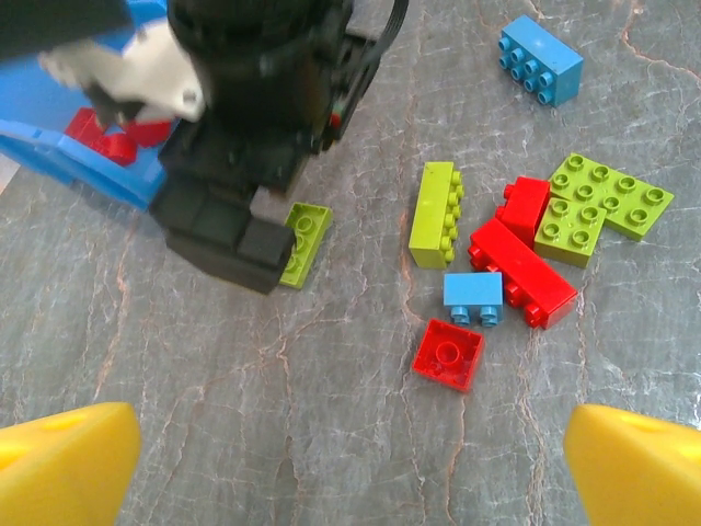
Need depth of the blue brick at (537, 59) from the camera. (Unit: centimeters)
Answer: 29.1 cm
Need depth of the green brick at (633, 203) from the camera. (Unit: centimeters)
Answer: 25.2 cm
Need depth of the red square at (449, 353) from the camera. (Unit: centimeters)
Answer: 24.6 cm
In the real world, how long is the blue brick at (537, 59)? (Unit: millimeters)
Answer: 68 mm
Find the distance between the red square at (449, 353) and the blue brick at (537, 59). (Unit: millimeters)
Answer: 208 mm
